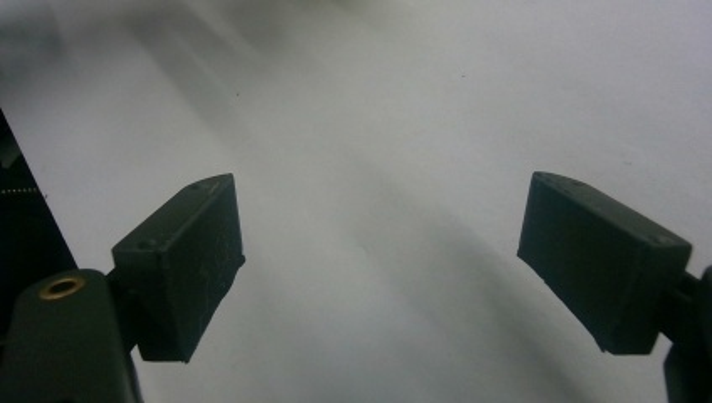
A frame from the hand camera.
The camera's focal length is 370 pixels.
Query: Find the distance between pixel [178, 47] and the camera. Give it in inches. Roughly is fine.
Result: 9 inches
Query: If I'm looking through this camera, how far away is pixel [314, 205], in inches? Roughly is fine.
Result: 6 inches
Query: Distance of pixel [126, 113] from the lens, in inches? Roughly is fine.
Result: 8 inches
